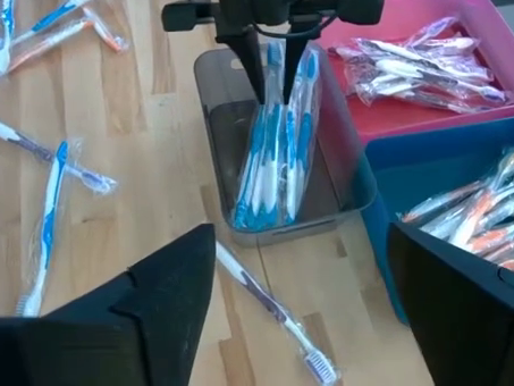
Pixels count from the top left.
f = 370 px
Measured sideways from the fingers, the position of the toothbrush at column 320, row 367 is 29 mm right.
The left-right offset of the pink tray at column 392, row 117 with respect to the end effector is 132 mm right.
The forward distance from the fingertips along the gripper's pointing direction to the pink tray at column 392, row 117 is 357 mm.
